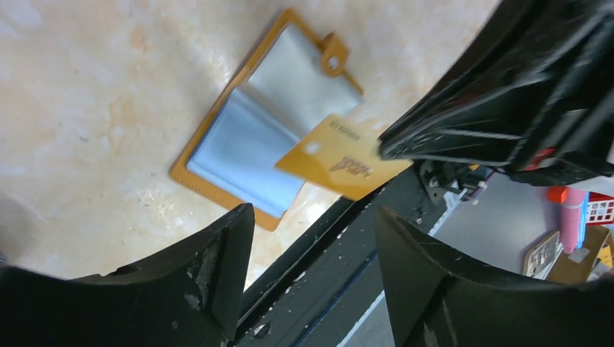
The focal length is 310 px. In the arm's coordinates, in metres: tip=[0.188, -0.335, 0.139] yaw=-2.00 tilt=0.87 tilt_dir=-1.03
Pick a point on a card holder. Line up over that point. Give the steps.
Card holder: pixel (292, 86)
Going straight down, the gripper lands at: (228, 175)
Error right in the image ≈ 0.051 m
Error up in the image ≈ 0.068 m
Image right, in the arm's axes = (cos(yaw), sin(yaw)) = (cos(-2.00), sin(-2.00)) = (-0.416, -0.909)
Image up, in the arm's axes = (-sin(yaw), cos(yaw)) = (0.909, -0.416)
Move = error right × image right + error up × image up = 0.051 × (-0.416, -0.909) + 0.068 × (0.909, -0.416) = (0.041, -0.075) m
Goal = tip + move = (0.188, -0.335) + (0.041, -0.075) = (0.229, -0.410) m
Length of the move = √(0.041² + (-0.075)²) = 0.085 m
Lined up before the move (within 0.02 m)? 0.085 ≥ 0.02, so no
